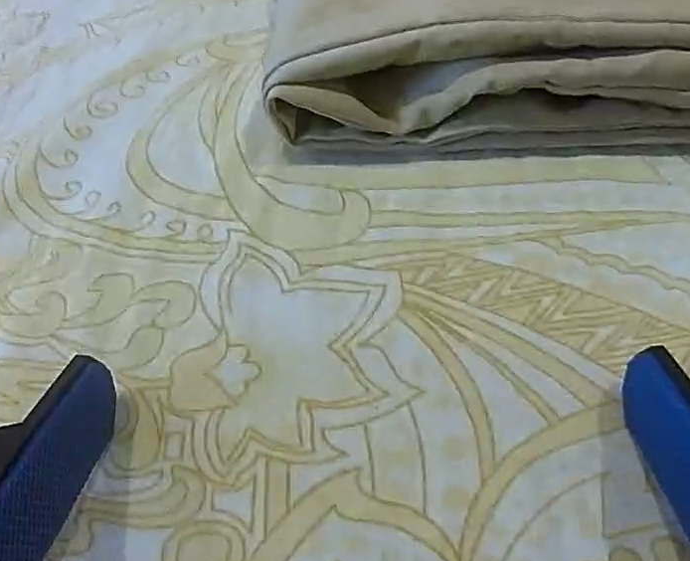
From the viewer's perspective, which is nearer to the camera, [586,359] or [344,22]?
[586,359]

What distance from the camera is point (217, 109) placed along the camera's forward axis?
6.95 inches

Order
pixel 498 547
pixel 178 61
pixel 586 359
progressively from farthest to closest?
pixel 178 61
pixel 586 359
pixel 498 547

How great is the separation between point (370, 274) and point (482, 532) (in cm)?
6.1

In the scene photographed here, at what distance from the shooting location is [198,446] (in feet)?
0.365

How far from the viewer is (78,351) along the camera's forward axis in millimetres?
124

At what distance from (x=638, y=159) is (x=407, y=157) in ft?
0.217

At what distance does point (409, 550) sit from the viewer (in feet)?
0.318

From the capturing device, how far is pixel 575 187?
149mm

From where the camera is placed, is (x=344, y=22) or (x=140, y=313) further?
(x=344, y=22)

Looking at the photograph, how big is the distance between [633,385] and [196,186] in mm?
114

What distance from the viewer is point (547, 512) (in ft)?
0.323

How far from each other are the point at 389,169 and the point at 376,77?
26 mm

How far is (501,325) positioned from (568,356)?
0.61 inches

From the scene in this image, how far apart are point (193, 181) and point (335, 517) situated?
95 millimetres

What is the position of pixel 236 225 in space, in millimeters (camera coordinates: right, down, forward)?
(-26, -13, 146)

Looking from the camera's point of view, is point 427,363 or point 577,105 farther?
point 577,105

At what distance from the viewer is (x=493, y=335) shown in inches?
4.84

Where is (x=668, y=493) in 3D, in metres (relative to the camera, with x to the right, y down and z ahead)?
(0.053, 0.038, 0.089)

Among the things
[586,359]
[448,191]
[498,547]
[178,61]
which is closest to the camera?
[498,547]

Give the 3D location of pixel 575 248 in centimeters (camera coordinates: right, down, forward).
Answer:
(5.3, -0.7, 13.6)

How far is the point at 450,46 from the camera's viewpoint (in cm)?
15.0

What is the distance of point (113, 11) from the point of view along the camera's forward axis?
0.232 m
